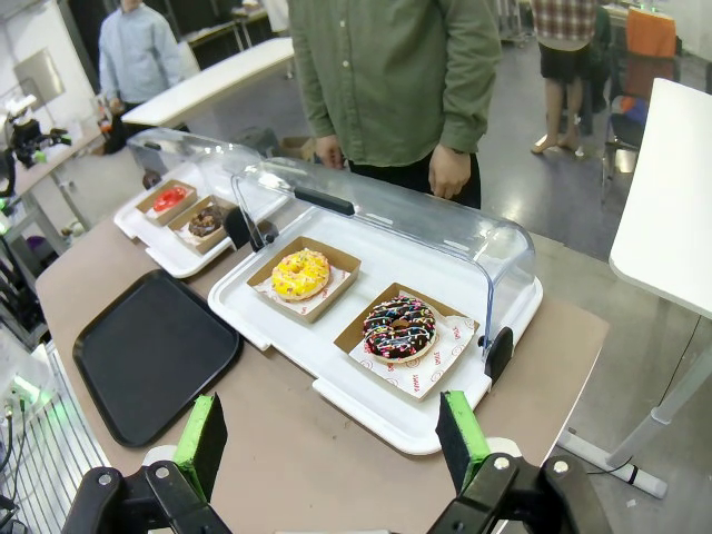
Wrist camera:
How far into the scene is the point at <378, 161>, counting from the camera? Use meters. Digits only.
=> 0.844
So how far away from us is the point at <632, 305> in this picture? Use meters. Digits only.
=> 1.333
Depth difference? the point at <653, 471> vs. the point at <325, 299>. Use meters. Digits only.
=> 0.313
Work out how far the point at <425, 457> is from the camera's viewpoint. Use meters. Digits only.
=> 0.417
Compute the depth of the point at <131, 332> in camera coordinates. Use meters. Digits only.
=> 0.652
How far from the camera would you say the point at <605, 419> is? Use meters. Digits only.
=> 1.067
